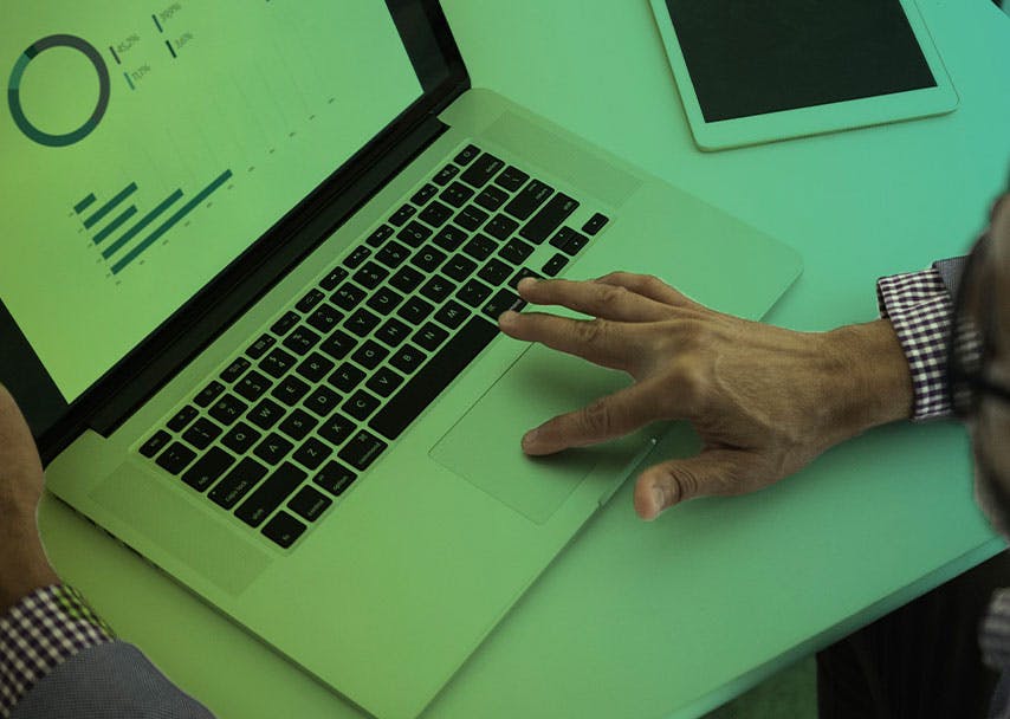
Could a parallel gripper set to 0.06 m close around the trackpad?
no
Work out how far the trackpad @ (520, 414) is from the laptop keyboard @ (369, 347).
0.099 m
Give an estimate of the overall length of the laptop keyboard.
0.270 m
